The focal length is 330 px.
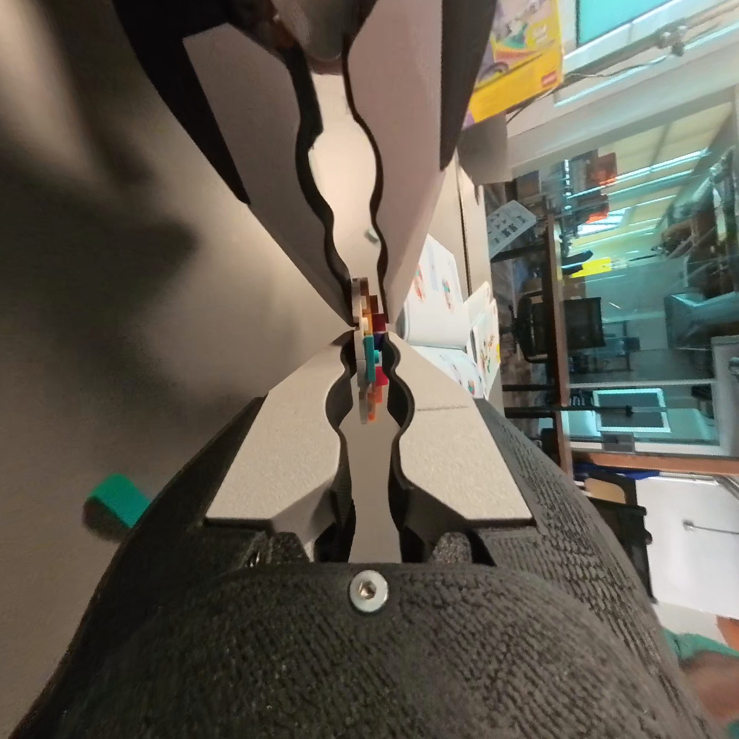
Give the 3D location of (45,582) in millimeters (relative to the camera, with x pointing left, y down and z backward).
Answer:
(92, 61, -95)

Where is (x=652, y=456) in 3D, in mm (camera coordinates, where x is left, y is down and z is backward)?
(-3511, 1076, -4022)

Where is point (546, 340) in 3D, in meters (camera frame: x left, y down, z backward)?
(-1.404, -0.228, -2.565)

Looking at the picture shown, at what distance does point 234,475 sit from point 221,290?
0.333ft

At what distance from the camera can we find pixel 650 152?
4868 millimetres

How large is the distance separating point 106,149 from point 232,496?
0.129 metres

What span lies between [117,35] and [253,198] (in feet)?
0.288

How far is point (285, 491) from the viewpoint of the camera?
0.070 metres

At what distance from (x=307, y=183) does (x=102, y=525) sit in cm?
13.0

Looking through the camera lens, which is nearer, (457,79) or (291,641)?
(291,641)

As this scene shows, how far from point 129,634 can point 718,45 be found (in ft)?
19.810

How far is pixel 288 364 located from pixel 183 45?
125mm

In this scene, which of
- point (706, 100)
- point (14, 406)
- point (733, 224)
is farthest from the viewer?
point (733, 224)

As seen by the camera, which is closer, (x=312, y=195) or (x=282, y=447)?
(x=282, y=447)

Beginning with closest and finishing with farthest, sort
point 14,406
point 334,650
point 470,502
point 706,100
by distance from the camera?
point 334,650 < point 470,502 < point 14,406 < point 706,100

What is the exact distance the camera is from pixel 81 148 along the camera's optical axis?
0.108 m

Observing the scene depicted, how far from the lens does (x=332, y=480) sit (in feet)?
0.236

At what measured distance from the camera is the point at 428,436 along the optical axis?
8.3 cm

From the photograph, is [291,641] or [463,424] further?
[463,424]

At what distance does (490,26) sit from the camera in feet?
0.261

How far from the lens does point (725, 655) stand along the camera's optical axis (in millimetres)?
446

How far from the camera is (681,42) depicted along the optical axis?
1.775ft

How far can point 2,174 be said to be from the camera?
3.65 inches
